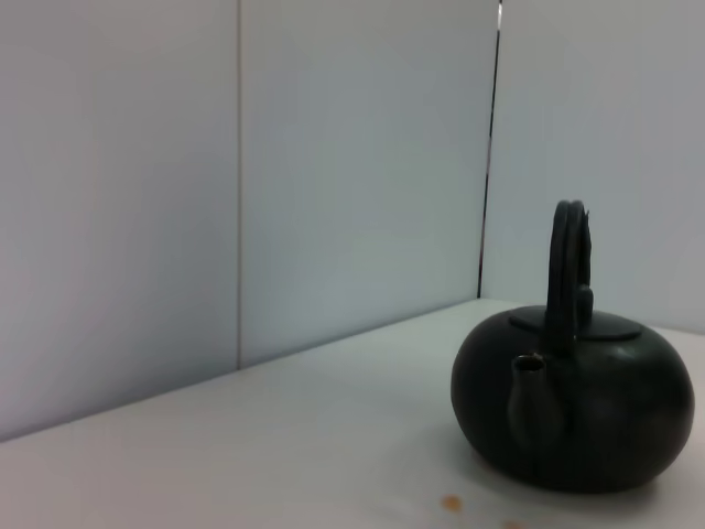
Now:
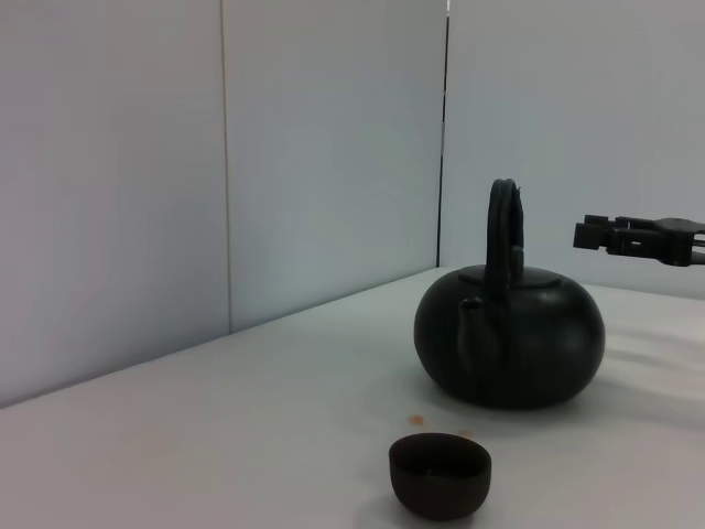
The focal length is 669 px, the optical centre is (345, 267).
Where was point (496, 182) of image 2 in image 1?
[561, 204]
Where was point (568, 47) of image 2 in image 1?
[638, 58]
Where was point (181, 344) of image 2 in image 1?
[178, 381]
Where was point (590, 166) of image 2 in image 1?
[660, 193]
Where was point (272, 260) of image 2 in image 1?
[290, 286]
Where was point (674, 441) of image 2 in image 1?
out of view
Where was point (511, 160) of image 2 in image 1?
[567, 182]
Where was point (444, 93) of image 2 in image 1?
[493, 106]
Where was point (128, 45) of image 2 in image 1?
[126, 32]
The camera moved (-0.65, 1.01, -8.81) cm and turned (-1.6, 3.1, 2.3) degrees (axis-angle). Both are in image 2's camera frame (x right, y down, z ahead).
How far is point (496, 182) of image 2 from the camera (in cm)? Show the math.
Same point in image 1: (561, 204)
Lens distortion: small
Corrected for the turn = (561, 204) rotated by (1.6, -3.1, -2.3) degrees = (519, 178)
Disparity in x = 519 − 496 = 23 px
Pixels from centre = 519 − 345 = 174 px
Depth = (focal length × move right − pixels from centre × move ahead) / disparity = (669 × (-0.65) − 174 × (-8.81)) / 23 = (-434.85 − (-1532.94)) / 23 = 1098.09 / 23 = 47.7 cm
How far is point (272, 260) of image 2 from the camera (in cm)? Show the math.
Same point in image 1: (290, 286)
Lens distortion: small
Corrected for the turn = (290, 286) rotated by (1.6, -3.1, -2.3) degrees = (254, 270)
Disparity in x = 254 − 272 = -18 px
Pixels from centre = 254 − 345 = -91 px
Depth = (focal length × move right − pixels from centre × move ahead) / disparity = (669 × (-0.65) − (-91) × (-8.81)) / (-18) = (-434.85 − 801.71) / (-18) = -1236.56 / (-18) = 68.7 cm
